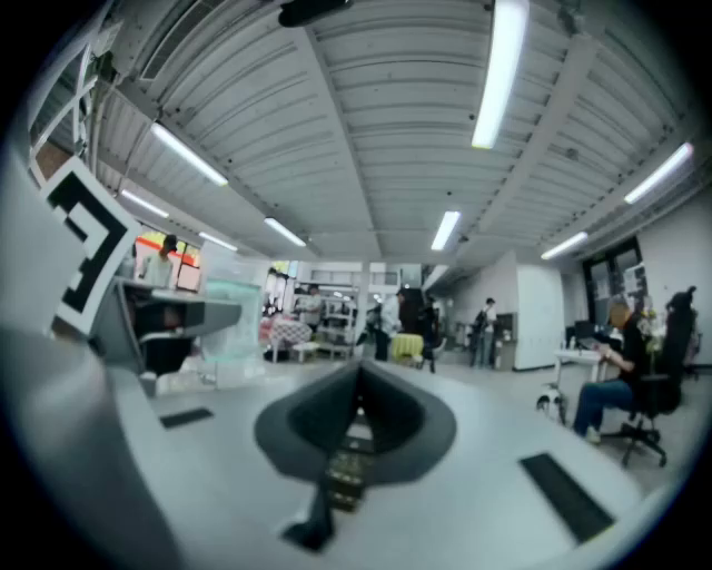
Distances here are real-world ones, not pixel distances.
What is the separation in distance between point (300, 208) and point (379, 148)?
6.239 ft

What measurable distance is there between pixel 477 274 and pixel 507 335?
240.2 centimetres

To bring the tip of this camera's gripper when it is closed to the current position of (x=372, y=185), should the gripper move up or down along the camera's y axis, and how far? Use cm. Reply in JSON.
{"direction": "up", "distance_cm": 145.1}

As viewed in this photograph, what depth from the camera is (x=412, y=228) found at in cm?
323.8

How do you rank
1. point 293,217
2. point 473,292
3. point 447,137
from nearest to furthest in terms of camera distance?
point 447,137 < point 293,217 < point 473,292

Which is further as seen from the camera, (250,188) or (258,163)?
(250,188)

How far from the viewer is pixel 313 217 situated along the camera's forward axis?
127.16 inches

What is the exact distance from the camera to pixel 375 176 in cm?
206.7

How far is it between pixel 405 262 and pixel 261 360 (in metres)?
4.173

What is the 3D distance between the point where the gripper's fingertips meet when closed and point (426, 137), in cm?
215.2

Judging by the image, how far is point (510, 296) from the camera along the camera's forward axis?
123.81 inches

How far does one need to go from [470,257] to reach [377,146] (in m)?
3.832

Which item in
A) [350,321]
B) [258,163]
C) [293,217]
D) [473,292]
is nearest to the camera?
[258,163]

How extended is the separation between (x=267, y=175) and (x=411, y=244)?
3335 millimetres

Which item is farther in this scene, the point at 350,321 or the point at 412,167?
the point at 350,321

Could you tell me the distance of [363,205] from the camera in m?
2.412

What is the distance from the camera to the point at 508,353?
2767 mm

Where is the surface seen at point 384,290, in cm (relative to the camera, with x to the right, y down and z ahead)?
(82.5, 30.5, 571.5)

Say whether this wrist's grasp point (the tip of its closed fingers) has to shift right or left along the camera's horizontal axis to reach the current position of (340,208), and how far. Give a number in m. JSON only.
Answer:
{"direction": "left", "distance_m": 0.345}

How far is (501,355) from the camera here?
2839mm

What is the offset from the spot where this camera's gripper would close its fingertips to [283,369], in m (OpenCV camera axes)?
(-1.311, 1.448, 2.417)

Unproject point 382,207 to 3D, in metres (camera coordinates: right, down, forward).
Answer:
(0.375, -1.268, 2.743)

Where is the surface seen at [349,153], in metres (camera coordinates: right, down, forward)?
(-0.110, -1.332, 1.495)

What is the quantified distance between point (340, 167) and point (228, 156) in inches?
63.66

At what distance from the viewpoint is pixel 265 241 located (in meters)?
4.478

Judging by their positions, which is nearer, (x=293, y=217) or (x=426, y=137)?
(x=426, y=137)

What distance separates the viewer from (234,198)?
2.550m
